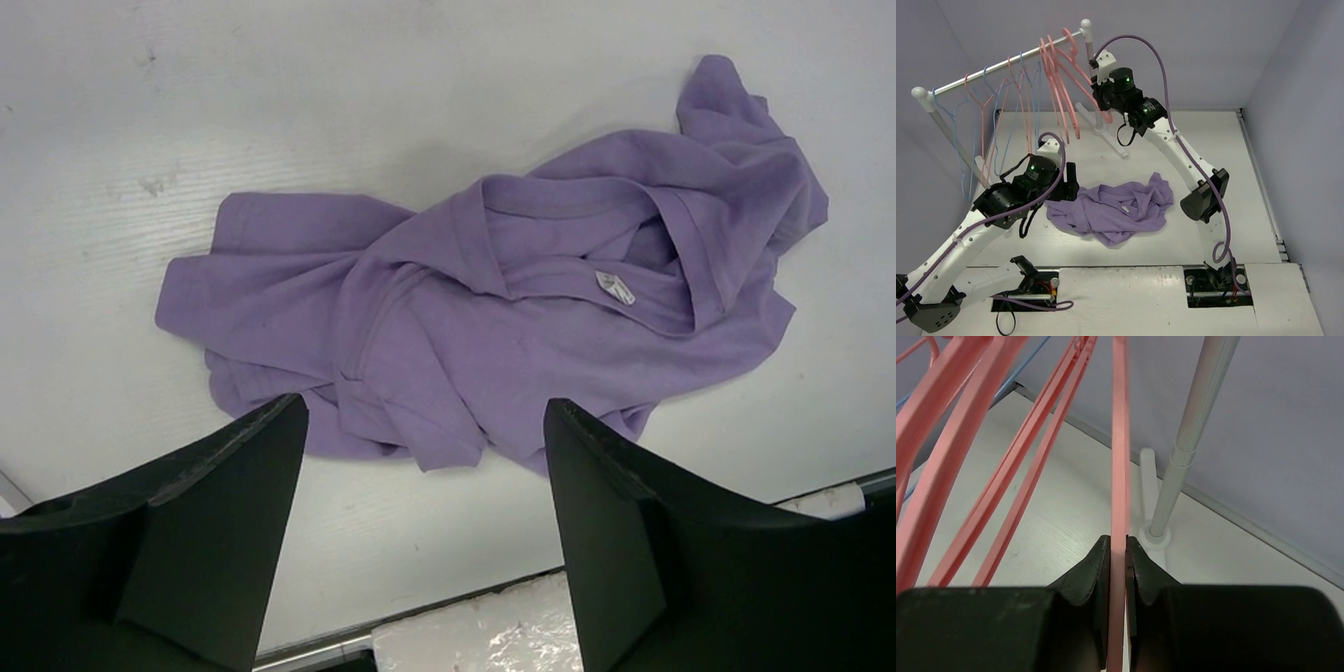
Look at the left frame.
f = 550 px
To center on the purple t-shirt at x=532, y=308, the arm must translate right.
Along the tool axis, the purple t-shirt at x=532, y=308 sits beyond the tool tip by 6 in.
